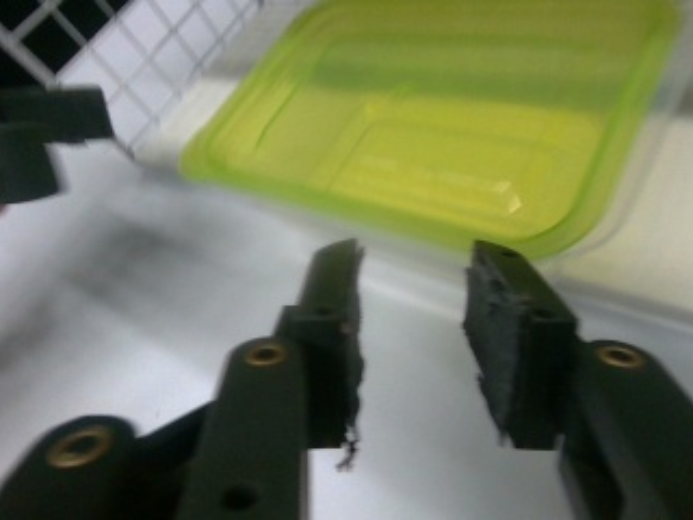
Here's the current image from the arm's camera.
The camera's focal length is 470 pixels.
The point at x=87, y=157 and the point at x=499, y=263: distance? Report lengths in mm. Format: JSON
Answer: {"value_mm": 347}
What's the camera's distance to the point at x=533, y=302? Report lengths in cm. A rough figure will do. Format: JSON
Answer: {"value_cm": 8}
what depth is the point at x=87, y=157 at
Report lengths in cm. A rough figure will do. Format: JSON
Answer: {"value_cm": 35}
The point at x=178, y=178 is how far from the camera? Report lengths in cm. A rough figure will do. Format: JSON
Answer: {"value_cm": 29}
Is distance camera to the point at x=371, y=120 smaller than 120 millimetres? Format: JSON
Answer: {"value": false}
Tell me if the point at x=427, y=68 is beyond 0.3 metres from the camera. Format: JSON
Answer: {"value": false}
